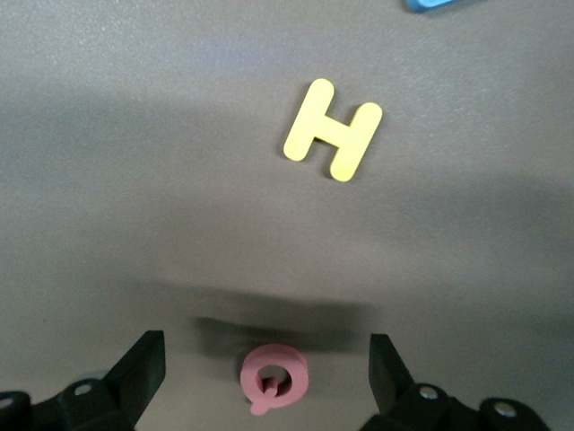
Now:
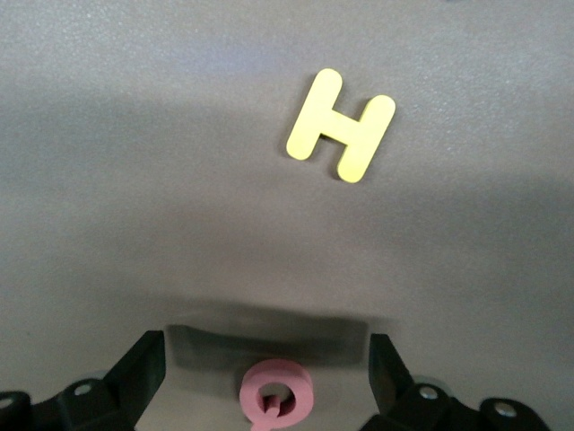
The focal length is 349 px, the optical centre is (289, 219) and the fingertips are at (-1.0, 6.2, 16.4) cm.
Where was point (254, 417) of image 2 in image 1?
[253, 397]
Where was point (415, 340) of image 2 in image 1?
[402, 326]
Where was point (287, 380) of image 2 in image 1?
[284, 363]
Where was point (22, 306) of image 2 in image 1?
[39, 295]
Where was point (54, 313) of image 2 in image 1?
[68, 302]
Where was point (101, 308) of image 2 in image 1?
[112, 297]
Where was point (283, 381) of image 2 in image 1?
[281, 364]
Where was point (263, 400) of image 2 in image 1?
[262, 382]
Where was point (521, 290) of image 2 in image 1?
[499, 279]
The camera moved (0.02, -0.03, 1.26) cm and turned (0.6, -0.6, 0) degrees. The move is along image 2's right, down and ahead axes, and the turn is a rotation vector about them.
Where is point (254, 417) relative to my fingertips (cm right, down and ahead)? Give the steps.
In image 1: (253, 397)
Lens distortion: small
Corrected for the turn = (253, 397) rotated by (-0.6, 0.6, 0) degrees = (257, 401)
Parallax in y = 401 − 417 = -16 px
Pixels from centre = 401 − 219 = 182 px
Depth = (focal length × move down − pixels from centre × move ahead) / parallax = (349 × (-0.03) − 182 × 1.26) / (-16) = (-10.47 − 229.32) / (-16) = -239.79 / (-16) = 15.0 cm
Right of the camera = (x − centre x) × depth / focal length = (254 − 289) × 15.0 / 349 = -1.5 cm
Down from the camera = (y − centre y) × depth / focal length = (417 − 219) × 15.0 / 349 = 8.5 cm
From the fingertips = (right, down, depth) − fingertips = (-1.5, 8.5, 15.0) − (-1.0, 6.2, 16.4) = (-0.5, 2.3, -1.4) cm
Between the fingers? no
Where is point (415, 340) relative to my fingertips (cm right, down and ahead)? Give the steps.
In image 1: (402, 326)
Lens distortion: small
Corrected for the turn = (402, 326) rotated by (-0.6, 0.6, 0) degrees = (406, 330)
Parallax in y = 330 − 340 = -10 px
Pixels from centre = 330 − 219 = 111 px
Depth = (focal length × move down − pixels from centre × move ahead) / parallax = (349 × (-0.03) − 111 × 1.26) / (-10) = (-10.47 − 139.86) / (-10) = -150.33 / (-10) = 15.0 cm
Right of the camera = (x − centre x) × depth / focal length = (415 − 289) × 15.0 / 349 = 5.4 cm
Down from the camera = (y − centre y) × depth / focal length = (340 − 219) × 15.0 / 349 = 5.2 cm
From the fingertips = (right, down, depth) − fingertips = (5.4, 5.2, 15.0) − (-1.0, 6.2, 16.4) = (6.4, -1.0, -1.4) cm
Between the fingers? no
